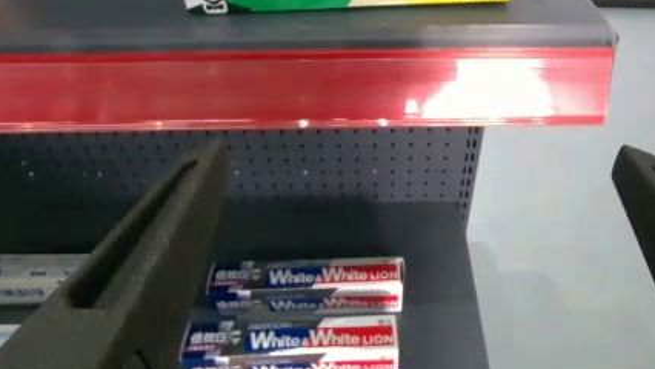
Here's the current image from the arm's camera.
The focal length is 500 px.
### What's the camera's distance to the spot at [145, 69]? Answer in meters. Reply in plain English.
It's 0.271 m away.

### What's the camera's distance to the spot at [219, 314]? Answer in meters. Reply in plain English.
It's 0.604 m away.

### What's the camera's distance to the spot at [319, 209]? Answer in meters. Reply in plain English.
It's 0.711 m away.

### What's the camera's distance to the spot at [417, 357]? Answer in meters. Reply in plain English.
It's 0.559 m away.

